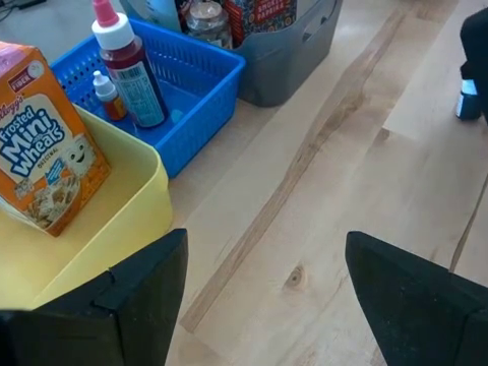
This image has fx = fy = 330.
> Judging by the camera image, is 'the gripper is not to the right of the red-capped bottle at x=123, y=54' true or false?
false
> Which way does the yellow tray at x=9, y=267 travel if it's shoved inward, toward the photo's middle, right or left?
right
